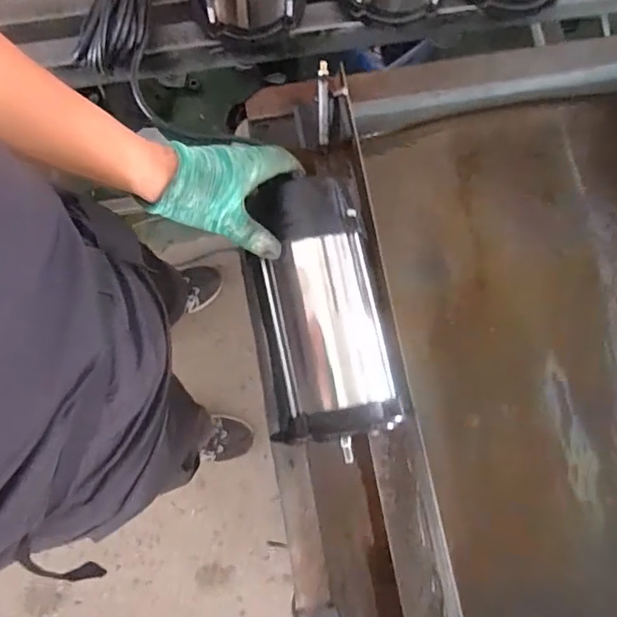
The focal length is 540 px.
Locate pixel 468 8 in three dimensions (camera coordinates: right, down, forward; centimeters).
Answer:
(20.5, -39.0, 69.7)

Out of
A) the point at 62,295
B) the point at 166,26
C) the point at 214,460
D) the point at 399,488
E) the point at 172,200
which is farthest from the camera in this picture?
the point at 214,460

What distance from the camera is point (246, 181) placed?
1.591 ft

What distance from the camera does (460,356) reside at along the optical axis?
80.8cm

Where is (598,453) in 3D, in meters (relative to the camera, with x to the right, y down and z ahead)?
(0.390, 0.194, 0.763)

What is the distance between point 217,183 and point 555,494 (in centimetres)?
64.4

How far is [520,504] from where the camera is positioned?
2.622 ft

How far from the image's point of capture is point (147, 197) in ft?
1.48

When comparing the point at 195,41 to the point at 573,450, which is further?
the point at 573,450

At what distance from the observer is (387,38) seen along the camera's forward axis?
0.70 m

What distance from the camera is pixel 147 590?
4.368ft

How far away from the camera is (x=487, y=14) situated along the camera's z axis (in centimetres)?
72.3

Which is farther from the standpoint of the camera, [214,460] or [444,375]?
[214,460]

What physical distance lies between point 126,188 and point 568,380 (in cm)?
63.6

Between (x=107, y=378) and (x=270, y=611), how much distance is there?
1.16 meters

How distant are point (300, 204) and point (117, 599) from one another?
1.22 m

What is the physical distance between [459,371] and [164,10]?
2.118 feet

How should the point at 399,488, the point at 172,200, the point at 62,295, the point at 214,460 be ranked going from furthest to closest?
1. the point at 214,460
2. the point at 399,488
3. the point at 172,200
4. the point at 62,295

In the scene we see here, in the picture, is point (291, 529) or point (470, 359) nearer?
point (291, 529)

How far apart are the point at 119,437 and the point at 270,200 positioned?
0.26 metres

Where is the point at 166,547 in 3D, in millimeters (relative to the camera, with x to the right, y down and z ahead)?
(-362, 596, 1360)

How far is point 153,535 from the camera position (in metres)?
1.36

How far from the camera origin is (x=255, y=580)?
4.454ft
